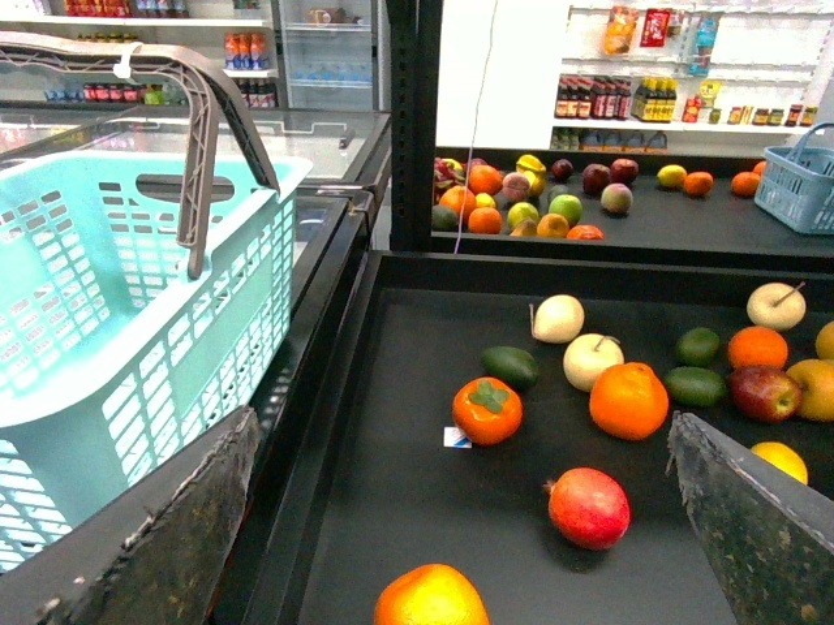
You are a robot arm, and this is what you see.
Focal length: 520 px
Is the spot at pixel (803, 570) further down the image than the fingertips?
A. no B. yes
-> B.
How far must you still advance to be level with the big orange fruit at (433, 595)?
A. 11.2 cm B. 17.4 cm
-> B.
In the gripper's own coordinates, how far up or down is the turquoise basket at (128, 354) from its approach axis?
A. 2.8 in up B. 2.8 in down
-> B.
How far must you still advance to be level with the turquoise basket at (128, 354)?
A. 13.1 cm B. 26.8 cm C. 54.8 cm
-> A.
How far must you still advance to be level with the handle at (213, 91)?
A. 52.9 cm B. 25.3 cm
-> B.
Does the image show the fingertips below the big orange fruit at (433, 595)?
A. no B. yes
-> A.
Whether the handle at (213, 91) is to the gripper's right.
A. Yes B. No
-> B.
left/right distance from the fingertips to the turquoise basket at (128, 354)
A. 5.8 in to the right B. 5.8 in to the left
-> B.
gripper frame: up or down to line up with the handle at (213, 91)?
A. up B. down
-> A.
